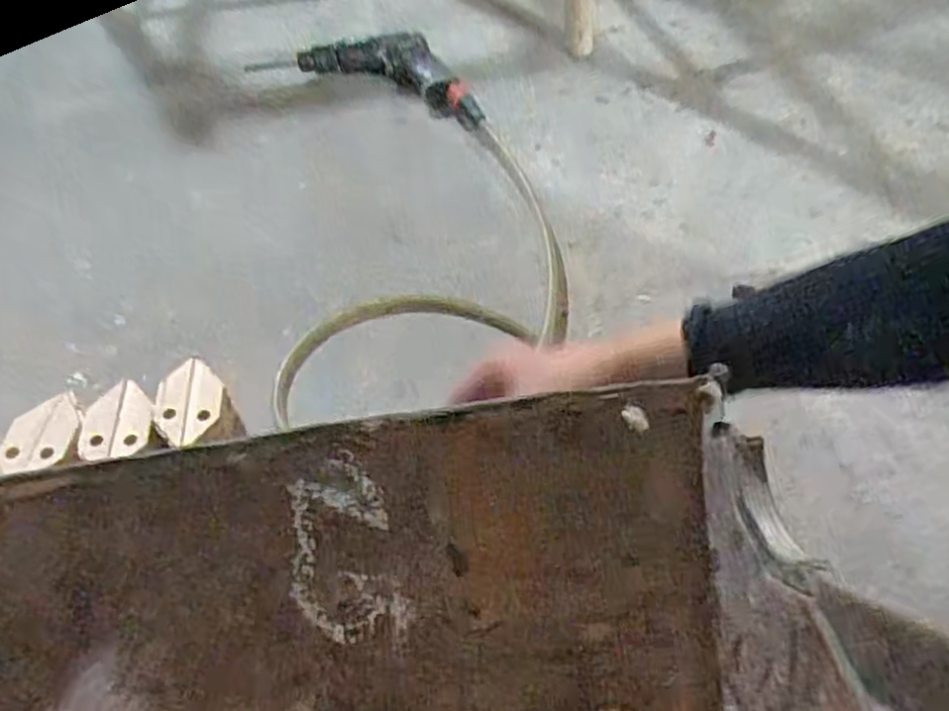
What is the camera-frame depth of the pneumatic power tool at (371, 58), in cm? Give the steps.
Opposite edges: (247, 64), (481, 125)
Physical span parallel to the image plane ≈ 28.6 cm
Span in the image = √((481 - 247)² + (125 - 64)²) = 242 px
Focal length ≈ 720 px
Distance from the camera = focal length × physical span / span in the image = 720 × 28.6 / 242 = 85.1 cm
